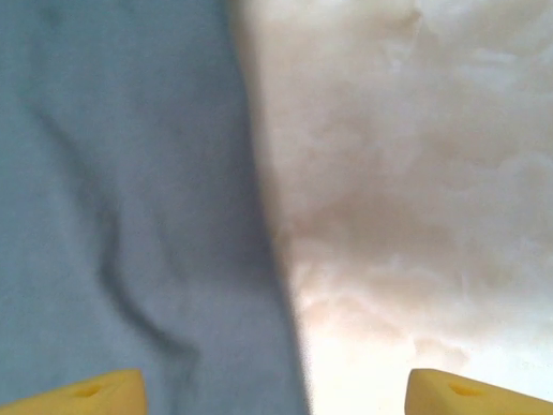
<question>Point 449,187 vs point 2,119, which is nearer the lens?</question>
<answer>point 449,187</answer>
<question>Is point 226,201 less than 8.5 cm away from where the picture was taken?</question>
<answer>no</answer>
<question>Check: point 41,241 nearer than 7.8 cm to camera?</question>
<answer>no</answer>
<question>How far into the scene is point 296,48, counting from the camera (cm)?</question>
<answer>16.2 cm</answer>
